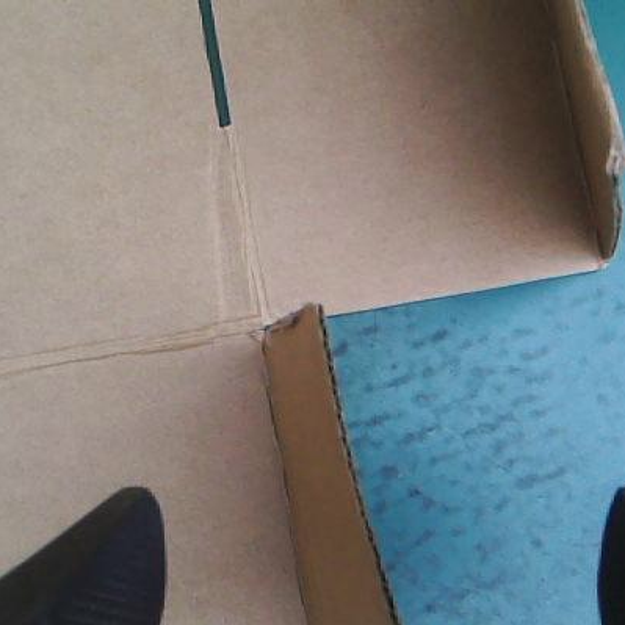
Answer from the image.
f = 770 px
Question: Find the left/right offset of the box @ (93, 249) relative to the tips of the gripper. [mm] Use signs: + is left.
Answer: 80

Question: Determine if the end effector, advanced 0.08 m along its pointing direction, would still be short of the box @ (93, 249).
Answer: Yep

